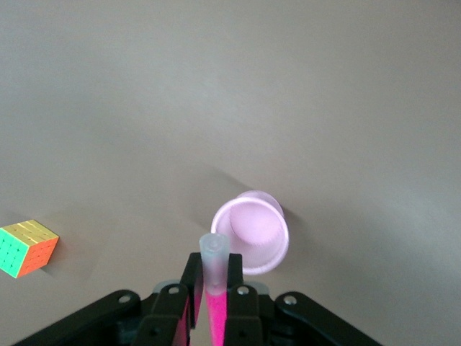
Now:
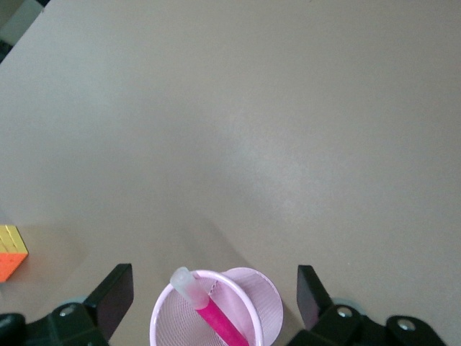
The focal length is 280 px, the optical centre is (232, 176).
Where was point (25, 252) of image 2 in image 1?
[56, 236]
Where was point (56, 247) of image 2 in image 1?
[85, 224]
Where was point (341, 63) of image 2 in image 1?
[284, 20]
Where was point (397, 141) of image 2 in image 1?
[334, 77]
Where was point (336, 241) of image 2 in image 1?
[306, 156]
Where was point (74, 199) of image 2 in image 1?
[84, 181]
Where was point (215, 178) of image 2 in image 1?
[207, 133]
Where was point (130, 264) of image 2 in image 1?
on the gripper
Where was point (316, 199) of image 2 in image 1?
[287, 131]
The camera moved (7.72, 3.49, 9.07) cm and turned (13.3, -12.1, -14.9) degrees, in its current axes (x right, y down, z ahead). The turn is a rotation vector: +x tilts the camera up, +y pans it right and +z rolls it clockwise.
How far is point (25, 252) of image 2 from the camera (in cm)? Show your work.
In image 1: (56, 236)
Lens distortion: small
Corrected for the turn = (56, 236) rotated by (-13.3, 12.1, 14.9) degrees = (105, 258)
Disparity in x = 105 - 25 = 80 px
Pixels from centre = 105 - 232 = -127 px
Depth = (focal length * move right - pixels from centre * move ahead) / disparity = (280 * 7.72 - (-127) * 9.07) / 80 = (2161.6 - (-1151.89)) / 80 = 3313.49 / 80 = 41.4 cm
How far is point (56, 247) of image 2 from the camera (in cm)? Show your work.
In image 1: (85, 224)
Lens distortion: small
Corrected for the turn = (85, 224) rotated by (-13.3, 12.1, 14.9) degrees = (133, 255)
Disparity in x = 133 - 56 = 77 px
Pixels from centre = 133 - 232 = -99 px
Depth = (focal length * move right - pixels from centre * move ahead) / disparity = (280 * 7.72 - (-99) * 9.07) / 77 = (2161.6 - (-897.93)) / 77 = 3059.53 / 77 = 39.7 cm
